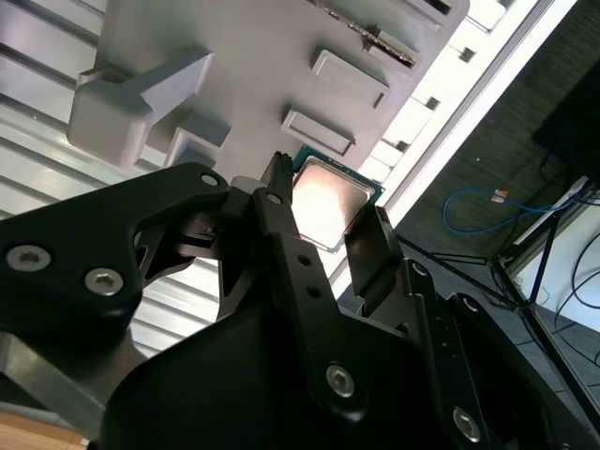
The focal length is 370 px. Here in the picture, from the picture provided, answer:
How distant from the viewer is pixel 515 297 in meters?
1.125

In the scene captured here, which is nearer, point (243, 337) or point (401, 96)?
point (243, 337)

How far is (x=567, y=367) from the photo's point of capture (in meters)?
0.926

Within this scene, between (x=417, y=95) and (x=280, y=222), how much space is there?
22.7 cm

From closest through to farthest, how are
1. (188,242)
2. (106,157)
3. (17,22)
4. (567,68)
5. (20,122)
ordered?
(188,242)
(106,157)
(17,22)
(20,122)
(567,68)

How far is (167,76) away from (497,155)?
4.049 ft

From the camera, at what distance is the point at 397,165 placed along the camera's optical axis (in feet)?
1.032

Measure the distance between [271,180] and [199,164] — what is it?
26mm

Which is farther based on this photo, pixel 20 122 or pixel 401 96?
pixel 20 122

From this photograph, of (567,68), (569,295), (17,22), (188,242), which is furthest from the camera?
(569,295)

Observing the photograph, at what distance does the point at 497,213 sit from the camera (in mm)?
1310

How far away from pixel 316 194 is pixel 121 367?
95mm

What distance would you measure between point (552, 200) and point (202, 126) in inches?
52.05

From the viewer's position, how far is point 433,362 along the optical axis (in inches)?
3.06

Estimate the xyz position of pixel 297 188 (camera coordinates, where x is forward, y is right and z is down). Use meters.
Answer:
(0.141, -0.001, -0.013)

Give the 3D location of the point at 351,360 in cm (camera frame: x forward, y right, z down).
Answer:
(6.8, 1.0, 2.5)

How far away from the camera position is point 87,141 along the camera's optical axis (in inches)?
6.21

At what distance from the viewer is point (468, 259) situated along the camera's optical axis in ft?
4.561

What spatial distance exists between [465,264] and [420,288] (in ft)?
4.514

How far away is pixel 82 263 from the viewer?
0.065m

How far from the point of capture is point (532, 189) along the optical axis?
124.9cm

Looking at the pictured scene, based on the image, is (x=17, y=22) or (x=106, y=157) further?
(x=17, y=22)

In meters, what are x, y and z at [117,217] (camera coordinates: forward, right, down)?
(0.079, -0.039, -0.001)
